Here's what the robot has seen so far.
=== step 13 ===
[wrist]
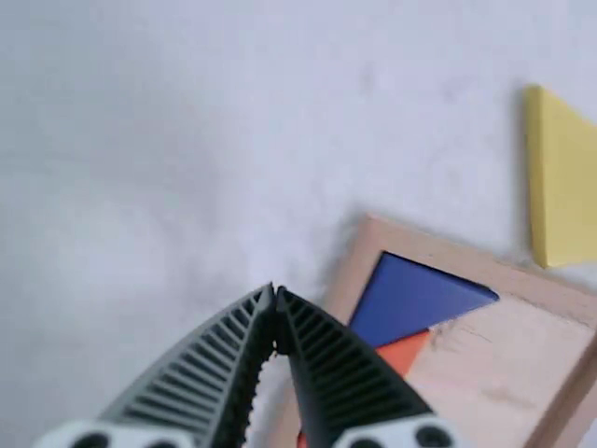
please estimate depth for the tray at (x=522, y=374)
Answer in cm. 16.7 cm
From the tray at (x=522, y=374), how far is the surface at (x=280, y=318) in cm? 11.1 cm
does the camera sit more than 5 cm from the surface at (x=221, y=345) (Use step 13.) yes
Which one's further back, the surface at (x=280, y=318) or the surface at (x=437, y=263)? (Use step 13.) the surface at (x=437, y=263)
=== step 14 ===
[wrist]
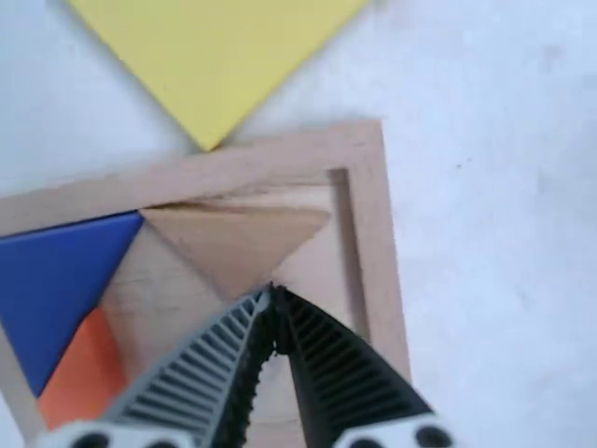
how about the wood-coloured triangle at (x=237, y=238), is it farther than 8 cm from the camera yes
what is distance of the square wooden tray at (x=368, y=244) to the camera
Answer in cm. 10.9 cm
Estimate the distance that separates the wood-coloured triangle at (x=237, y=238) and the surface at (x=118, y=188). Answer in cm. 3.2 cm
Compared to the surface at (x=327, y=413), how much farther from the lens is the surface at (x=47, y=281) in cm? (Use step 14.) 2.5 cm
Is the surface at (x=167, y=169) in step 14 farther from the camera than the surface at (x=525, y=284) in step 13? no
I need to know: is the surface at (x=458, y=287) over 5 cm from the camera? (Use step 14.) yes
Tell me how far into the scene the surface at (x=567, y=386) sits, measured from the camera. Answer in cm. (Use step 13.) 16.9 cm
